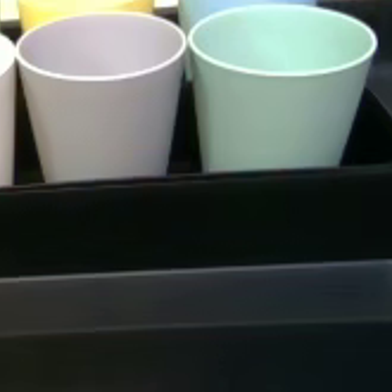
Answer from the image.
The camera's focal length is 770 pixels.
<question>Estimate how far from the lens the empty tray near column 162, row 369 is. No need to be exact.</question>
<answer>27 cm</answer>
<question>Estimate how far from the lens the spot at column 376, row 291 is. No need to be exact.</question>
<answer>34 cm</answer>
<question>Let me know the depth of the spot at column 366, row 293. No need to be exact.</question>
<answer>34 cm</answer>
